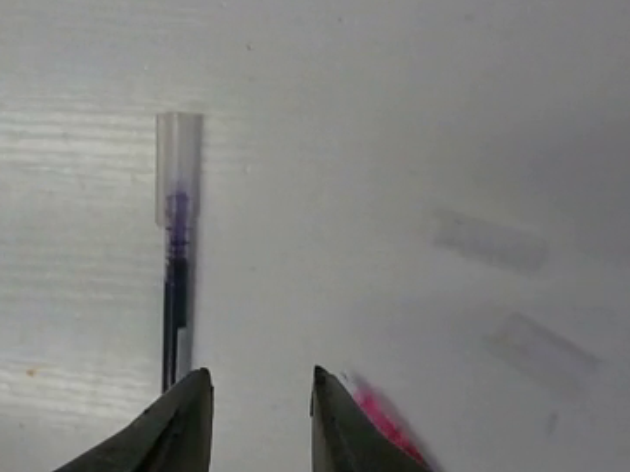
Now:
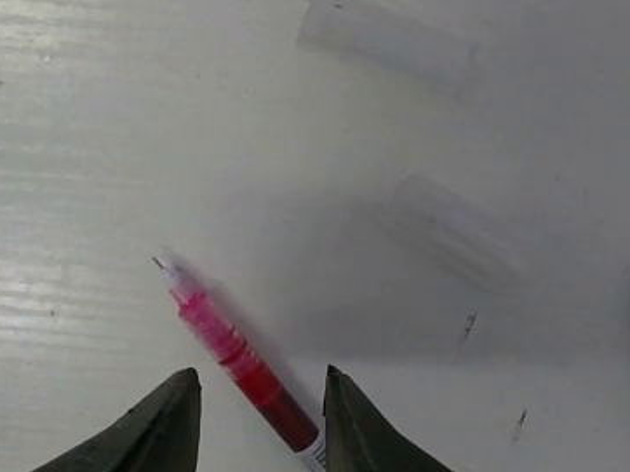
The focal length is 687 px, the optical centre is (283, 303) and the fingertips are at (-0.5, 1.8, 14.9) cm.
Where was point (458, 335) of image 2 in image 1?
[547, 427]
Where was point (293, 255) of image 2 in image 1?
[430, 370]
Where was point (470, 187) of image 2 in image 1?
[551, 324]
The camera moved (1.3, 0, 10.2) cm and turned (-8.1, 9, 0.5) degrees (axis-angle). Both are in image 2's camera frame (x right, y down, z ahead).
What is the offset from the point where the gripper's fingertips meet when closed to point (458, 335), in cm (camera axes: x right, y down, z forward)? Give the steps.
Match in image 1: (547, 427)
Lens distortion: small
With the camera's turn undone = (547, 427) rotated by (8.1, -9, -0.5) degrees = (427, 323)
Shift in x = 427 - 458 = -31 px
Pixels from centre = 427 - 283 = 144 px
Depth = (focal length * move right - pixels from centre * move ahead) / shift = (687 * 1.3 - 144 * 10.2) / (-31) = (893.1 - 1468.8) / (-31) = -575.7 / (-31) = 18.6 cm
Right of the camera = (x - centre x) * depth / focal length = (458 - 283) * 18.6 / 687 = 4.7 cm
Down from the camera = (y - centre y) * depth / focal length = (335 - 303) * 18.6 / 687 = 0.9 cm
From the fingertips = (right, down, depth) - fingertips = (4.7, 0.9, 18.6) - (-0.5, 1.8, 14.9) = (5.2, -0.9, 3.7) cm
If I closed now, would that point be between the fingertips? no
